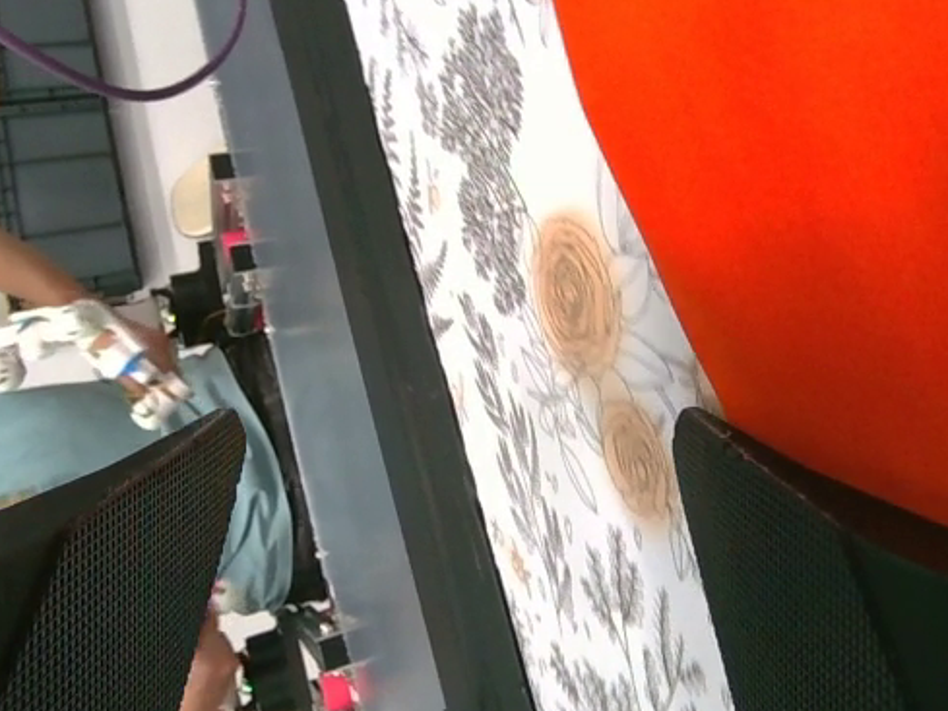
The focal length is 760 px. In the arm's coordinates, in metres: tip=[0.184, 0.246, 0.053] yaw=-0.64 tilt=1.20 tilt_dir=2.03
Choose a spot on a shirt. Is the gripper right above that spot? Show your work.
Shirt: pixel (852, 128)
Going straight down, the gripper lands at: (641, 385)
Error right in the picture: about 0.044 m
Error up in the picture: about 0.063 m
Picture right, in the arm's axes = (cos(yaw), sin(yaw)) = (cos(-0.64), sin(-0.64)) = (0.802, -0.597)
Picture up, in the arm's axes = (-sin(yaw), cos(yaw)) = (0.597, 0.802)
Move = error right * picture right + error up * picture up = 0.044 * (0.802, -0.597) + 0.063 * (0.597, 0.802) = (0.073, 0.024) m
Target = tip + move = (0.184, 0.246) + (0.073, 0.024) = (0.257, 0.270) m
Length of the move = sqrt(0.073^2 + 0.024^2) = 0.077 m
Lined up (within 0.02 m)? 0.077 >= 0.02, so no
